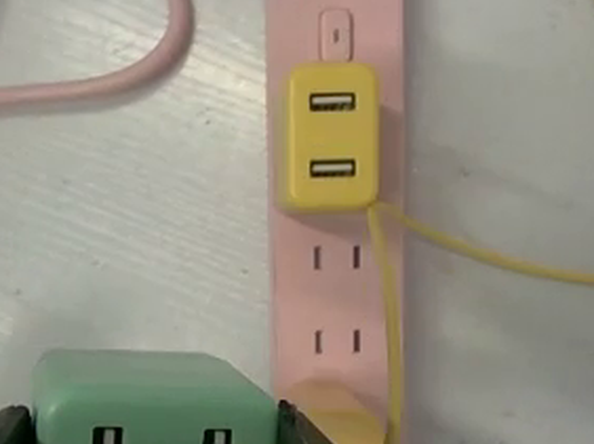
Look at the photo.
Someone faces the lens and wants the green plug at pixel 156,442. Starting from the yellow USB plug at pixel 329,175, which way should they reach, their left or right?
Answer:
right
Where would you grab the green plug at pixel 156,442, its right or left side, to pull it out toward the nearest side edge of the image?
Answer:
left
Which of the yellow USB plug at pixel 329,175 or the green plug at pixel 156,442 would a ball rolled straight from the camera at constant speed take longer to hit, if aimed at each in turn?
Answer:
the yellow USB plug
